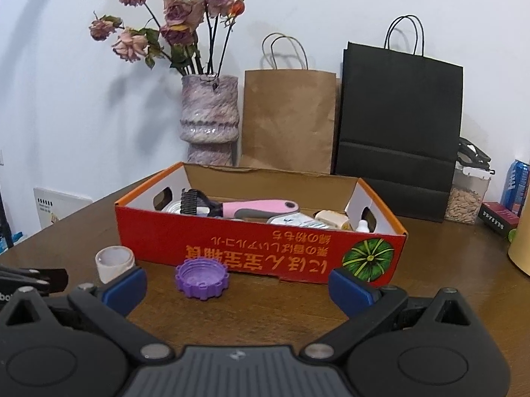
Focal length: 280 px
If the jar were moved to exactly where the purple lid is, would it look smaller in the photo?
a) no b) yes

a

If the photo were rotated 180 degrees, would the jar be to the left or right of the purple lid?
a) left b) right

a

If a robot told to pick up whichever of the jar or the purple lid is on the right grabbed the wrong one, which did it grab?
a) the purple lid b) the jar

a

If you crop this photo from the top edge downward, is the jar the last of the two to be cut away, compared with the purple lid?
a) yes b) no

b

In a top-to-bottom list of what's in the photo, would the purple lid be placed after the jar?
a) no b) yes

b

